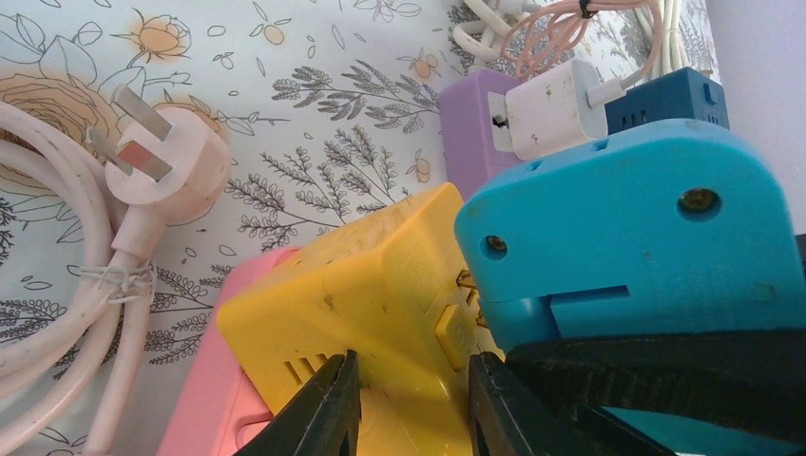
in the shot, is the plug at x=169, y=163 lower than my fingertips no
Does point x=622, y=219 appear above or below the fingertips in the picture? above
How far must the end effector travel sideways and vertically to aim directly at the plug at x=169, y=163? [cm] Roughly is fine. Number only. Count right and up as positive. (-8, 4)
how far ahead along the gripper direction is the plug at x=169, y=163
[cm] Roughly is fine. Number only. 5
